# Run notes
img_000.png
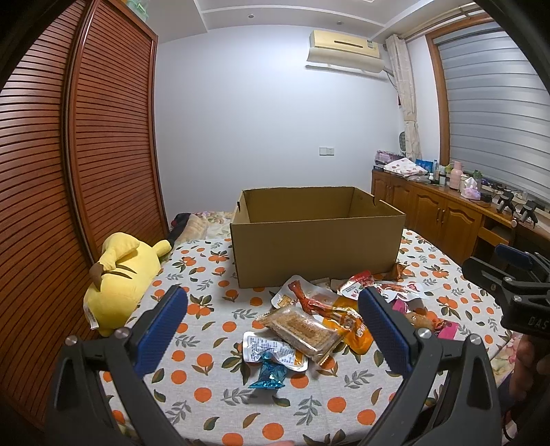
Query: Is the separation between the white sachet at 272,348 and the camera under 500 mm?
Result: Yes
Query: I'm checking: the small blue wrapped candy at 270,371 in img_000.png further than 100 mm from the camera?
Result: Yes
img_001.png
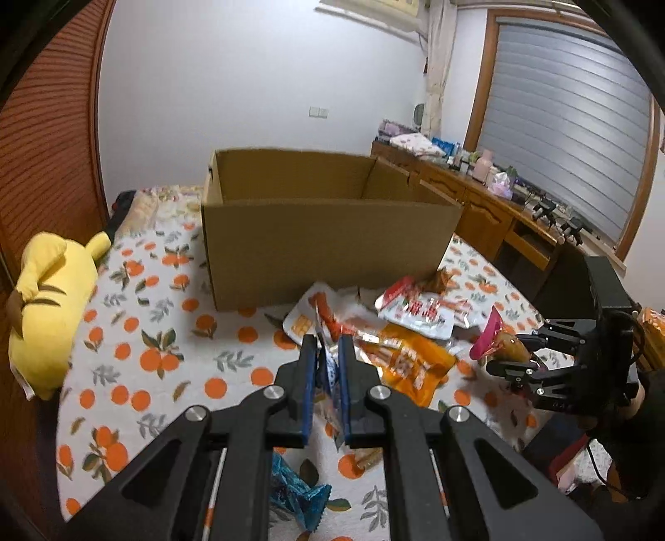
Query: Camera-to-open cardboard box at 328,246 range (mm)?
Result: The open cardboard box at 328,246 has a depth from the camera of 254 mm.
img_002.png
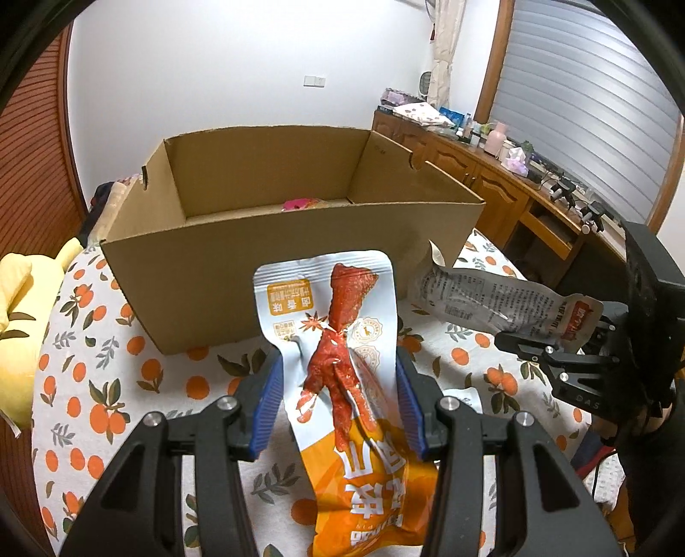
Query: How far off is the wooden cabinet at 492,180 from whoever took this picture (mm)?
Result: In camera coordinates, the wooden cabinet at 492,180 has a depth of 1202 mm.
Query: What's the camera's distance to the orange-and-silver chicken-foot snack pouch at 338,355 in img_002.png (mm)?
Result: The photo places the orange-and-silver chicken-foot snack pouch at 338,355 in img_002.png at a depth of 120 mm.
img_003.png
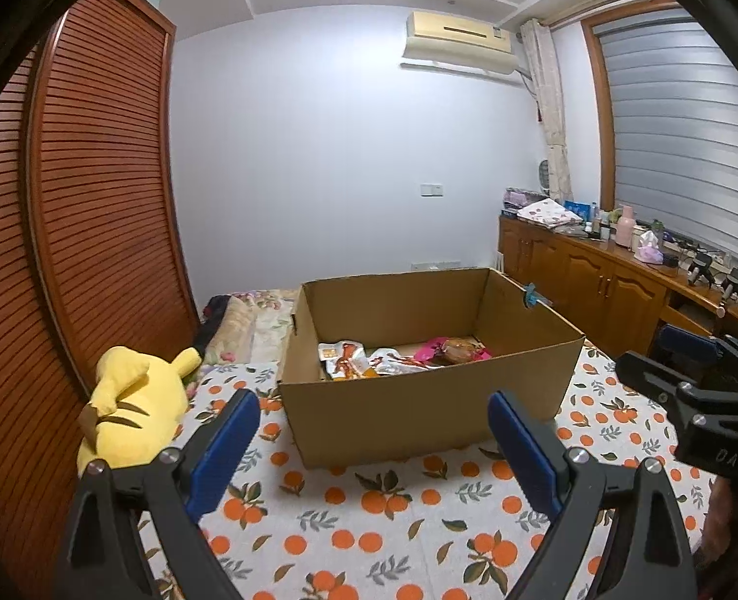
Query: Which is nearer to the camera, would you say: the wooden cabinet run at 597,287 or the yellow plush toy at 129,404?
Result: In this photo, of the wooden cabinet run at 597,287 and the yellow plush toy at 129,404, the one closer to the camera is the yellow plush toy.
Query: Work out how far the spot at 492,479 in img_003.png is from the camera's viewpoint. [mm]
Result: In camera coordinates, the spot at 492,479 in img_003.png has a depth of 247 mm.
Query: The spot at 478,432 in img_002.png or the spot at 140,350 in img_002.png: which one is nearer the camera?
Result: Of the spot at 478,432 in img_002.png and the spot at 140,350 in img_002.png, the shallower in depth is the spot at 478,432 in img_002.png.
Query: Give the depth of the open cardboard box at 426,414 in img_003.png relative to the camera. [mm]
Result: Measured from the camera, the open cardboard box at 426,414 in img_003.png is 258 mm away.
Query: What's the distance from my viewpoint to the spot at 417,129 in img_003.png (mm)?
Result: Relative to the camera, the spot at 417,129 in img_003.png sits at a depth of 1900 mm.
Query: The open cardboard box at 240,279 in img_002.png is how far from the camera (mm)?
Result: The estimated depth of the open cardboard box at 240,279 in img_002.png from the camera is 163 mm.
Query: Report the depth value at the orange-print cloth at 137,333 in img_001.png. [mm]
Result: The camera is separated from the orange-print cloth at 137,333 in img_001.png by 208 mm.
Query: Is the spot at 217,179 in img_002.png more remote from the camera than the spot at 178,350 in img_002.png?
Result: Yes
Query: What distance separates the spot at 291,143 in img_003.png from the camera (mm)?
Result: The spot at 291,143 in img_003.png sits 1826 mm from the camera.
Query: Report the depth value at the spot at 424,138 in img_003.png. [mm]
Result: The distance from the camera to the spot at 424,138 in img_003.png comes out to 1936 mm.
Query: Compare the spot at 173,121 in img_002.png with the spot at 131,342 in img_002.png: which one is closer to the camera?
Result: Checking the spot at 173,121 in img_002.png against the spot at 131,342 in img_002.png, the one with less depth is the spot at 131,342 in img_002.png.
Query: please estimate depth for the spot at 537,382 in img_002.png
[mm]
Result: The photo places the spot at 537,382 in img_002.png at a depth of 223 mm.
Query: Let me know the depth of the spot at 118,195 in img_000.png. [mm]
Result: Seen from the camera, the spot at 118,195 in img_000.png lies at a depth of 782 mm.
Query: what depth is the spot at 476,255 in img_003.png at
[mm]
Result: Seen from the camera, the spot at 476,255 in img_003.png lies at a depth of 2359 mm.
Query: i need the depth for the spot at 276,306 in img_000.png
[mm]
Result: Looking through the camera, the spot at 276,306 in img_000.png is about 304 mm away.
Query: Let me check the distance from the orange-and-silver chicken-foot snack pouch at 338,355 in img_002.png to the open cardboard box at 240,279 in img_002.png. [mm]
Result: A straight line from the orange-and-silver chicken-foot snack pouch at 338,355 in img_002.png to the open cardboard box at 240,279 in img_002.png would be 86 mm long.
